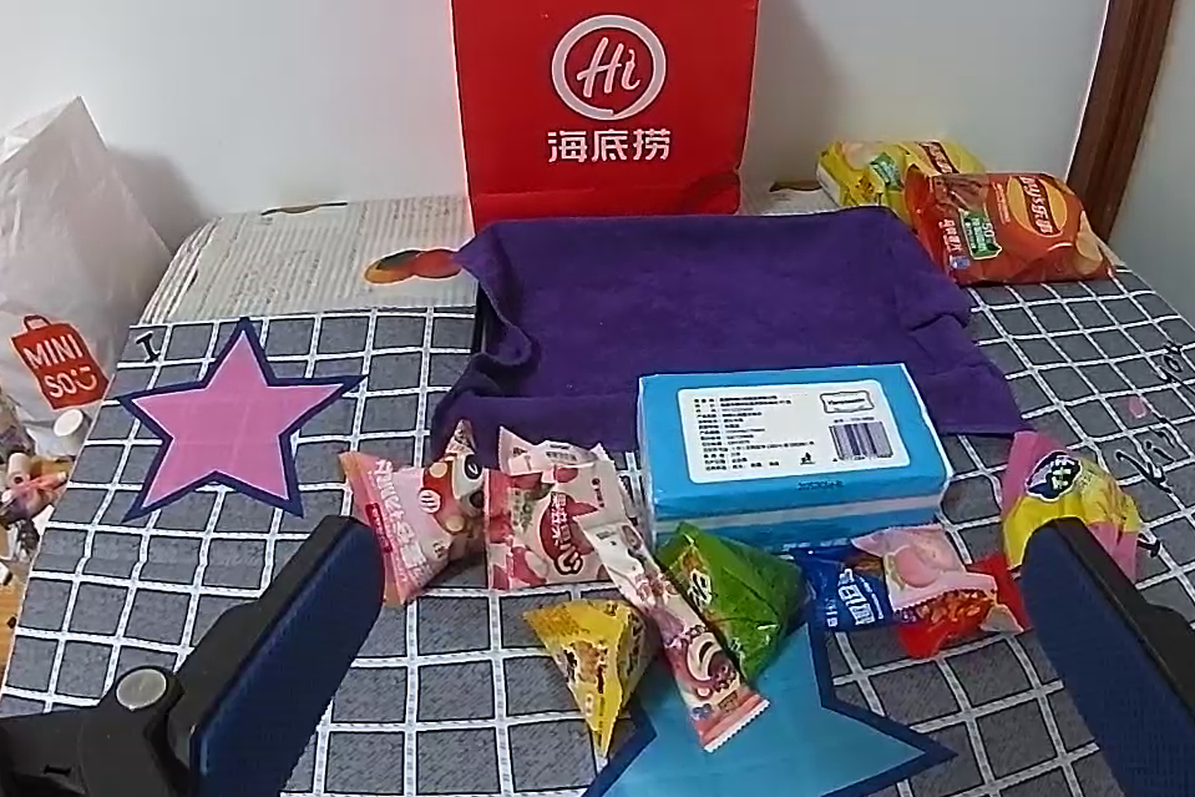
Query: If you guide a person facing the camera toward the white shop bag near (49, 251) by clock directions, with 12 straight ahead, is it closer to 3 o'clock or 9 o'clock?
Result: 3 o'clock
Query: To centre the white shop bag near (49, 251), which direction would be counterproductive to pan, right or left?
Result: right
